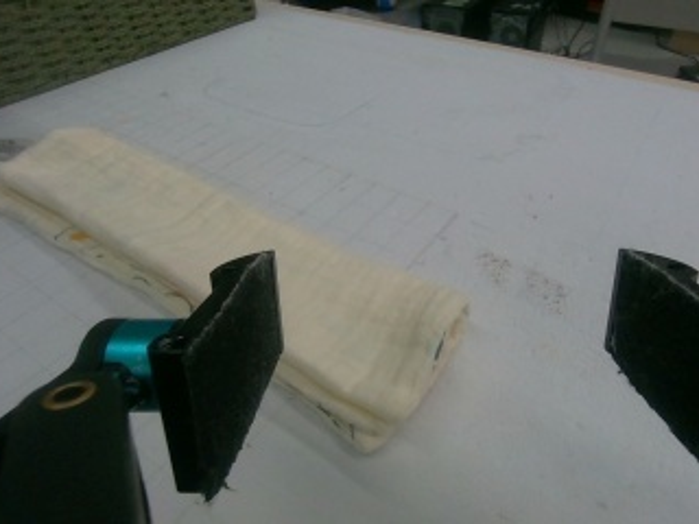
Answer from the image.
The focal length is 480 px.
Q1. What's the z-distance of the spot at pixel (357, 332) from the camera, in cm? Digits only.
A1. 19.4

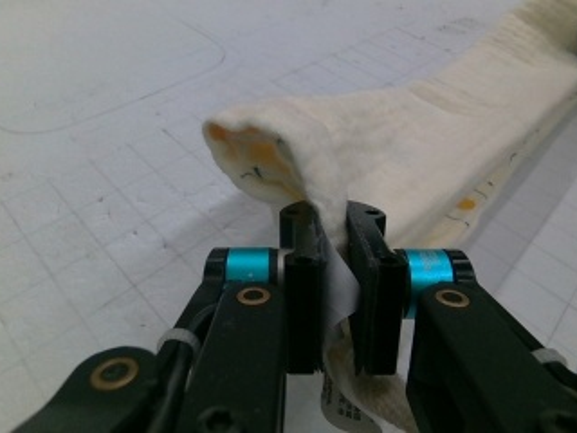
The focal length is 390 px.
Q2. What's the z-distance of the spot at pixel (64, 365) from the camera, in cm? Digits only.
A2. 12.4

